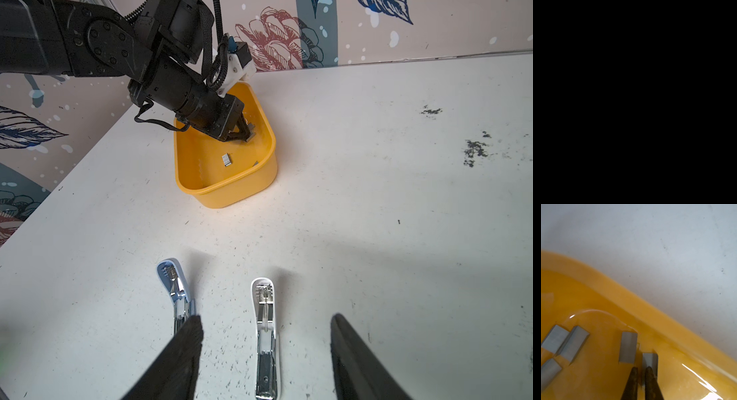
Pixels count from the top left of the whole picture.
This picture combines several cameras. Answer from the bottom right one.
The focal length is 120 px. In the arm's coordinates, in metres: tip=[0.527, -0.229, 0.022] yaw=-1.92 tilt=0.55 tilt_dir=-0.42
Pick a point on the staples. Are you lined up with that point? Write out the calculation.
Staples: at (628, 347)
Where the gripper would land: (640, 371)
Gap right in the image ≈ -0.010 m
Gap up in the image ≈ 0.019 m
Image right, in the arm's axes = (cos(yaw), sin(yaw)) = (cos(-1.92), sin(-1.92)) = (-0.342, -0.940)
Image up, in the arm's axes = (-sin(yaw), cos(yaw)) = (0.940, -0.342)
Move = gap right × image right + gap up × image up = -0.010 × (-0.342, -0.940) + 0.019 × (0.940, -0.342) = (0.021, 0.003) m
Goal = tip + move = (0.527, -0.229) + (0.021, 0.003) = (0.548, -0.226) m
Distance to move = √(0.021² + 0.003²) = 0.021 m
Lined up (within 0.02 m)? 0.021 ≥ 0.02, so no
